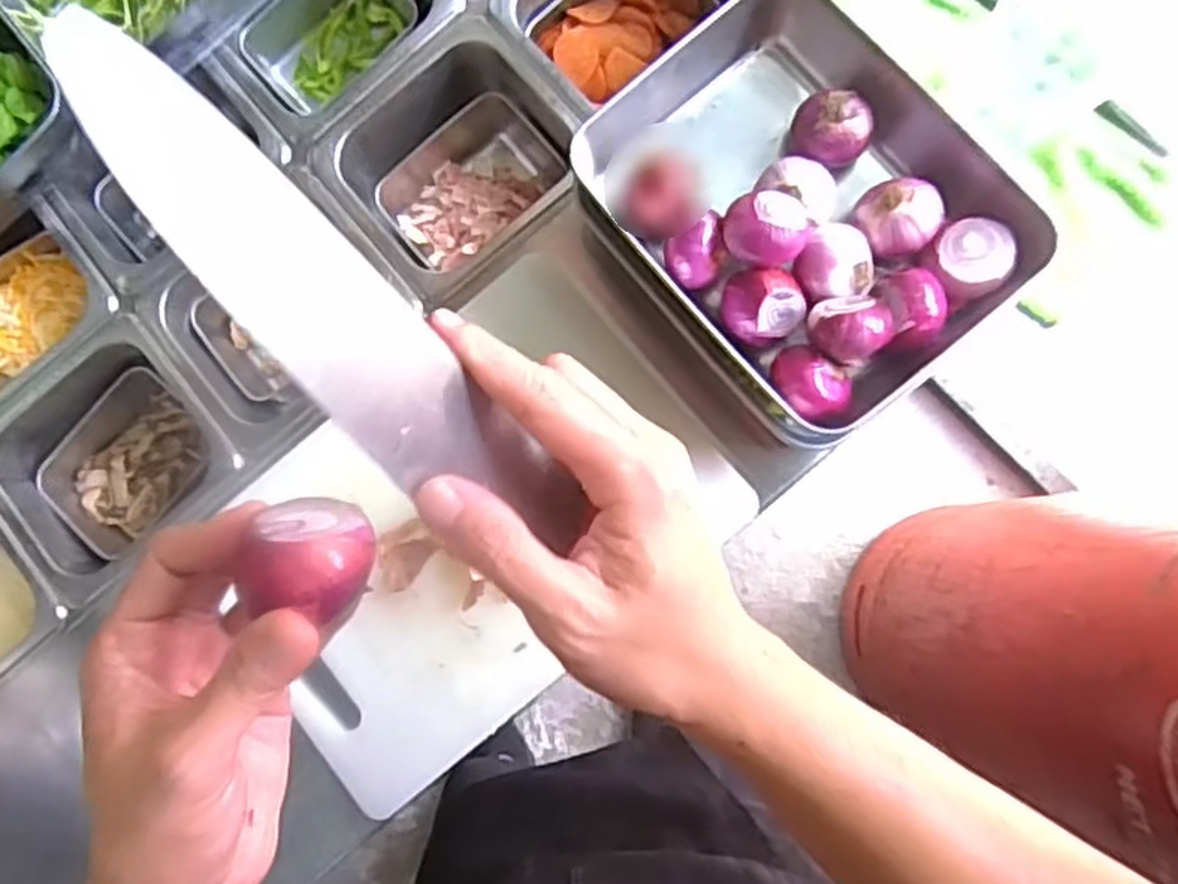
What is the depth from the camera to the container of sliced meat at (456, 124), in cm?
70.1
